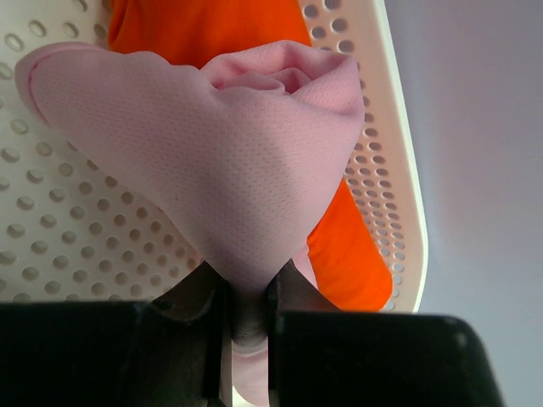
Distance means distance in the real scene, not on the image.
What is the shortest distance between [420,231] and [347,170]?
0.235ft

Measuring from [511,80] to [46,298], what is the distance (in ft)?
0.757

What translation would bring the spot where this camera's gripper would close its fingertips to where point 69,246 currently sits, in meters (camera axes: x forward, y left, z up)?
(0.000, 0.086, -0.001)

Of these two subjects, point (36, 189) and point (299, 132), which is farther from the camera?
point (36, 189)

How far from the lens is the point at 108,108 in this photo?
8.8 cm

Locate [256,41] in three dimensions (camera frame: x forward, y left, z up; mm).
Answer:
(130, 5, 65)

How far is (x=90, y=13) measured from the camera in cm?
13.3

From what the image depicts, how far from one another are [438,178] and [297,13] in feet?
0.445

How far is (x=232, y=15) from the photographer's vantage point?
123 mm

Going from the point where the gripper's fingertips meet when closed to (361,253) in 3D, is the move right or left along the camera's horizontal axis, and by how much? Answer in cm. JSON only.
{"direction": "right", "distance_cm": 6.8}

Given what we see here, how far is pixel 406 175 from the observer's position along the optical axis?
0.644ft

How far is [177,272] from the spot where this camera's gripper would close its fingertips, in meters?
0.068

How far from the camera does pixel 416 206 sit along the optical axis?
0.214m

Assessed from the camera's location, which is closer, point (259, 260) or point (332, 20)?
point (259, 260)

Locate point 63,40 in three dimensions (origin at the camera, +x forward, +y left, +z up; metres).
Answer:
(0.131, 0.083, 0.066)

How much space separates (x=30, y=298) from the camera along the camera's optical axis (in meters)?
0.144

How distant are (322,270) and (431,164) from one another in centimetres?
9.6

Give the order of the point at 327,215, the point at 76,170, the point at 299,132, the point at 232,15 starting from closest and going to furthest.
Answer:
1. the point at 299,132
2. the point at 232,15
3. the point at 76,170
4. the point at 327,215

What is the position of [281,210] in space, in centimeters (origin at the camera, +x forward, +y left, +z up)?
(9.3, -0.3, -0.1)

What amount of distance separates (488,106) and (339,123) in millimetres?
110

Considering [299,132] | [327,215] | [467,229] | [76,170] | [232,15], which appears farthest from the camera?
[467,229]

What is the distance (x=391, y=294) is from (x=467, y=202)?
0.107m

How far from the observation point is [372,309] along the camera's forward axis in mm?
249

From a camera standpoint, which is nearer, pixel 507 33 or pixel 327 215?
pixel 507 33

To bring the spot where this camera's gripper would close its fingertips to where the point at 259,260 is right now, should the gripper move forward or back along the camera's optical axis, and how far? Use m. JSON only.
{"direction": "back", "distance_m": 0.052}

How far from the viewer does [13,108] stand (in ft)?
0.412

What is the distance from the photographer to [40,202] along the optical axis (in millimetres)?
138
